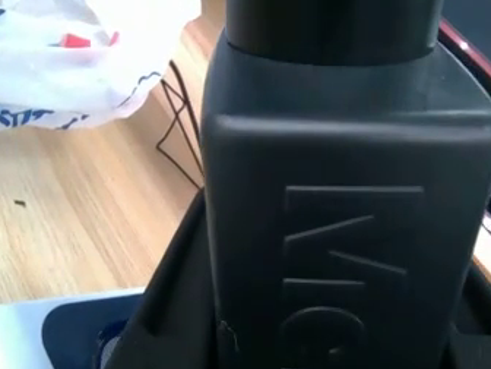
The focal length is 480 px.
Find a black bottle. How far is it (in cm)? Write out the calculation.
Pixel: (354, 125)
Opposite edges: (208, 199), (485, 199)
Size in pixels = 485 - 208 = 277 px
Actual size ~ 3.5 cm
Depth = focal length * actual size / size in pixels = 480 * 3.5 / 277 = 6.1 cm
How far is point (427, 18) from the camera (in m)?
0.06
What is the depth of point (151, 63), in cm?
27.2
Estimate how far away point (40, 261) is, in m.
0.21
